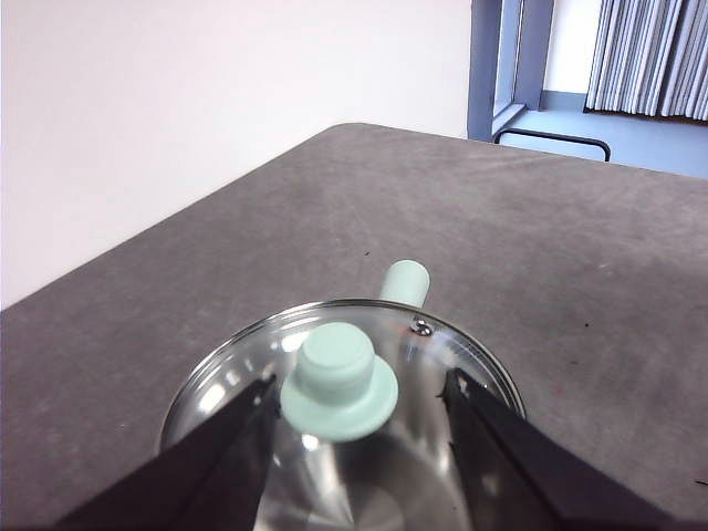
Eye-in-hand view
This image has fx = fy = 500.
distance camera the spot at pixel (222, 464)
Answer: 0.086 meters.
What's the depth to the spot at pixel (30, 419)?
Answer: 0.416 meters.
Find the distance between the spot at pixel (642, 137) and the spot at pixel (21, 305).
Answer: 2.981 meters.
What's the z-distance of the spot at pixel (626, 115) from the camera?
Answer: 2.992 meters.
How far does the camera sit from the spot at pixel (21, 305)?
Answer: 0.546 meters.
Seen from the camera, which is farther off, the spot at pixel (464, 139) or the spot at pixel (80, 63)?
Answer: The spot at pixel (464, 139).
